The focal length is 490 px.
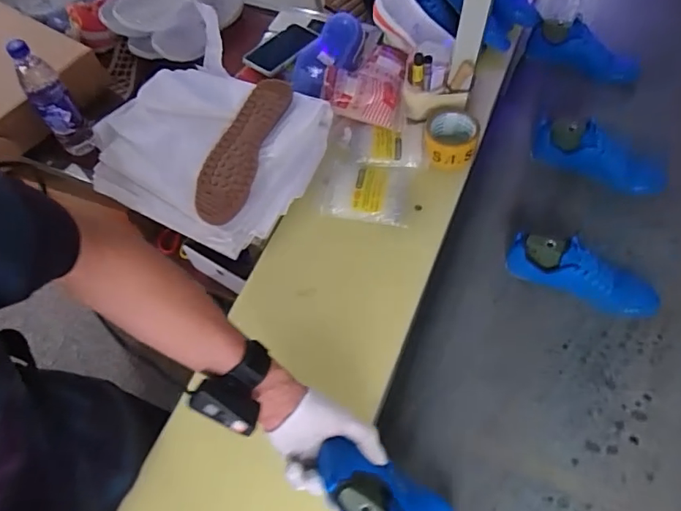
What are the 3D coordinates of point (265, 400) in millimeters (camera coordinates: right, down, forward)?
(-82, 156, 524)

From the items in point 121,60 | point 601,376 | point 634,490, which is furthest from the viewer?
point 121,60

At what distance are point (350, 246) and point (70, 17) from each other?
80.4 cm

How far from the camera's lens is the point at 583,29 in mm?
1053

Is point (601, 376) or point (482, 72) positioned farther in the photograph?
point (482, 72)

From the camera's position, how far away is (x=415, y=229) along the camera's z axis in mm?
826

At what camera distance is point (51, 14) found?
1093mm

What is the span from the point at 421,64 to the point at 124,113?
0.550m

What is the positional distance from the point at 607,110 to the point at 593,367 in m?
0.541

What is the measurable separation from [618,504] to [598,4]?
1107 mm

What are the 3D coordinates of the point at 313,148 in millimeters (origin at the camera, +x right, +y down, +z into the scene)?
(-50, -191, 883)

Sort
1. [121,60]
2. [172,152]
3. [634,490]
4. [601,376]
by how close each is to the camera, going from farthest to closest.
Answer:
[121,60] > [172,152] > [601,376] > [634,490]

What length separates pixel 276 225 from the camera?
838mm

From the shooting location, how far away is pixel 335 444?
1.760ft

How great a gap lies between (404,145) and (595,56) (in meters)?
0.481

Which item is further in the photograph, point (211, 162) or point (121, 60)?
point (121, 60)

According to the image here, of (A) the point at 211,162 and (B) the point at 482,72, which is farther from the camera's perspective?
(B) the point at 482,72

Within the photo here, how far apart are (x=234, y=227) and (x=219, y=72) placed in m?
0.352

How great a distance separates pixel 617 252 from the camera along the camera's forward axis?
86.7 cm

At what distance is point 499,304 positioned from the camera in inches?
33.48

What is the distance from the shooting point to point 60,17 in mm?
1087

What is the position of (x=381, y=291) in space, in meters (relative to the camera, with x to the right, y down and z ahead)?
(0.061, 0.054, 0.755)

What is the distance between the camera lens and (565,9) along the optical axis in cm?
124.4
